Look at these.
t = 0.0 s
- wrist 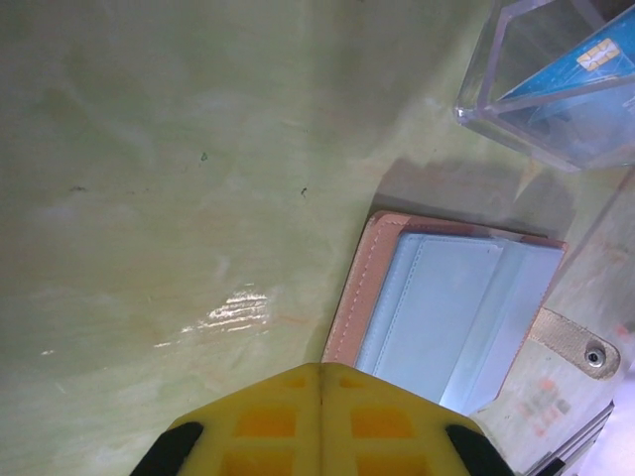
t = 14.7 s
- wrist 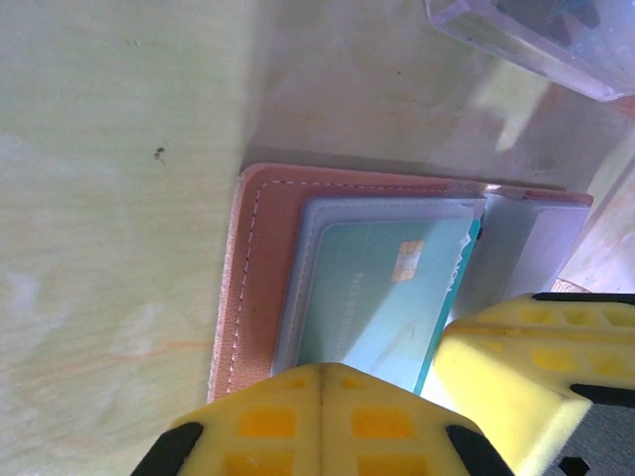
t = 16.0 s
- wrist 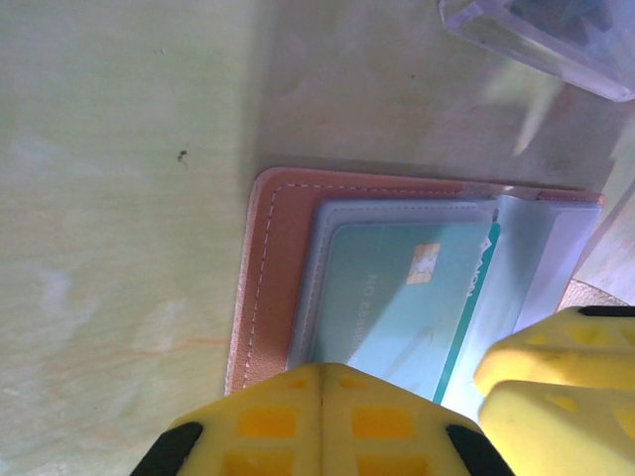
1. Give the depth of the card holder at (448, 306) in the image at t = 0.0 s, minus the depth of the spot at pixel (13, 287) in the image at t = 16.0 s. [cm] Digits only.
9.1
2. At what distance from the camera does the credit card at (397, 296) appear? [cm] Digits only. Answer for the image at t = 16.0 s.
10.2
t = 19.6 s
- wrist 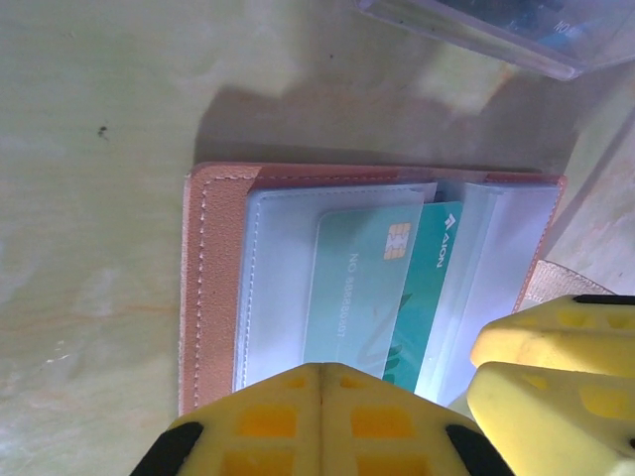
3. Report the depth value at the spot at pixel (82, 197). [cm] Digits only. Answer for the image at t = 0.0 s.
7.3
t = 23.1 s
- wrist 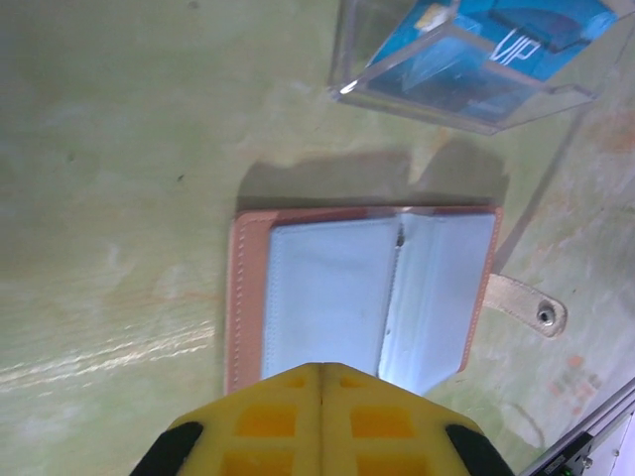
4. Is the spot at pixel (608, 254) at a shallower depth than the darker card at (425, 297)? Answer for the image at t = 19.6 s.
no
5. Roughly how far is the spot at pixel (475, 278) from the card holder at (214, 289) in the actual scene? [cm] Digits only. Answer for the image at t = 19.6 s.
9.3
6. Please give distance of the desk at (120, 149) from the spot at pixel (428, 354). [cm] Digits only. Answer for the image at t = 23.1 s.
16.8
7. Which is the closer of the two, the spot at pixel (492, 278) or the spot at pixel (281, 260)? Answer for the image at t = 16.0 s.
spot at pixel (281, 260)
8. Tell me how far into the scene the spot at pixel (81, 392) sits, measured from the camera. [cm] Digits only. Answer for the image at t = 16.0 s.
7.0
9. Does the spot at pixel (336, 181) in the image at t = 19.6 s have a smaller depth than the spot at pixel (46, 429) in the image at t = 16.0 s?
no
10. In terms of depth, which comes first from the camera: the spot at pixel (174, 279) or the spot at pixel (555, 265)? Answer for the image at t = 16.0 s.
spot at pixel (174, 279)
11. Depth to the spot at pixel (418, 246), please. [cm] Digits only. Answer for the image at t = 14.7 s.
9.9
